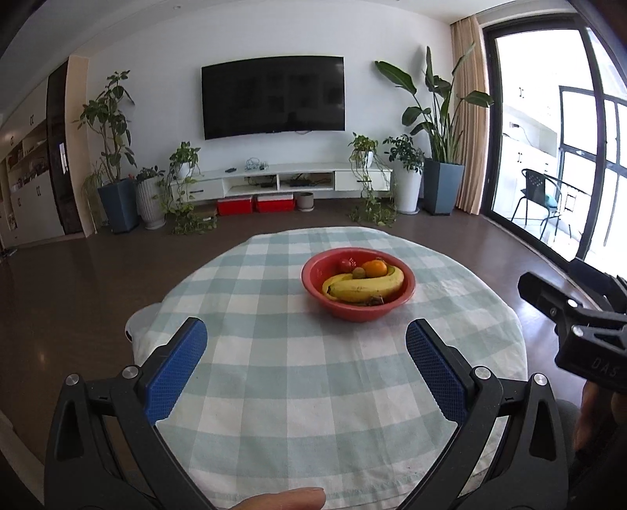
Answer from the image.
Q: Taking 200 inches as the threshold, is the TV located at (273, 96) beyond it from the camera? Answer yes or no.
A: No.
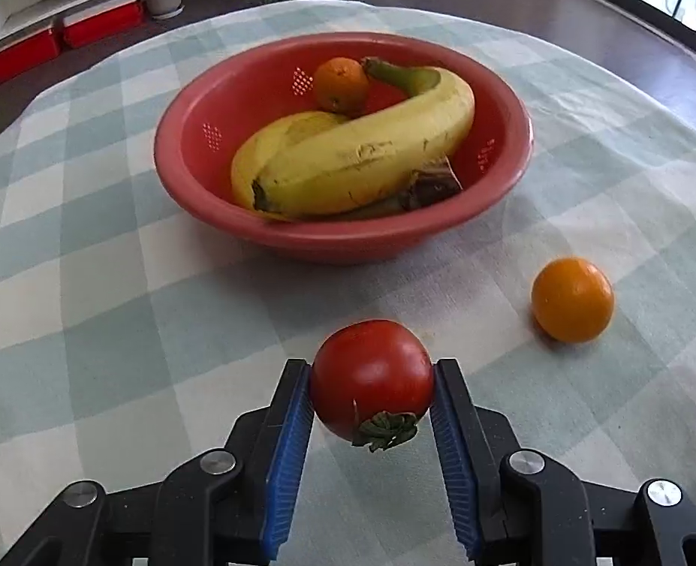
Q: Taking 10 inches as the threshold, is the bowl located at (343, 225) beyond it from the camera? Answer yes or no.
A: No.
